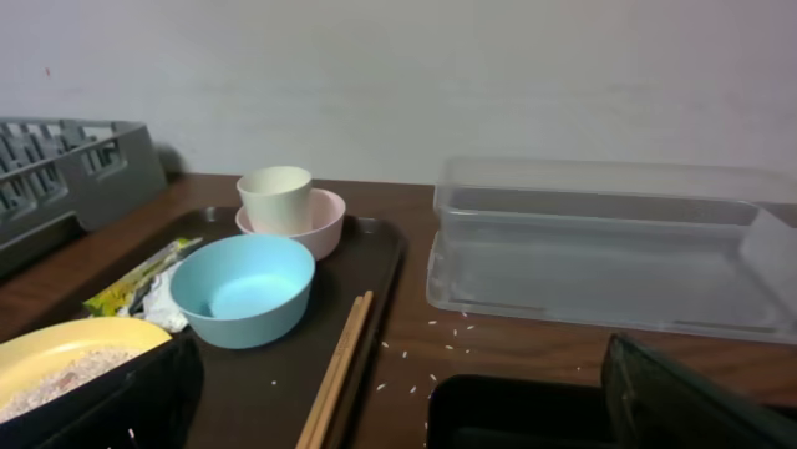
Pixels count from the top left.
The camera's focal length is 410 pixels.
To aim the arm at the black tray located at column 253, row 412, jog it 0.100m to the left and 0.166m down.
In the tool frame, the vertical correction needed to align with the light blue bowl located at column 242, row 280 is 0.140m down.
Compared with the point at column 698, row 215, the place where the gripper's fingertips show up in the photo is lower.
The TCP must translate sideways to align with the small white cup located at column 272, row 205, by 0.122m to the left.
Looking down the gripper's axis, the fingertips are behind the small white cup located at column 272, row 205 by 0.294m.
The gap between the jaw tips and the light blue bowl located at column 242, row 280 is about 0.329m.
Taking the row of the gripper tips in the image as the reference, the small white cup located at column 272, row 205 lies above it.
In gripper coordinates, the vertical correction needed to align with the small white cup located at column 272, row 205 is 0.077m down.
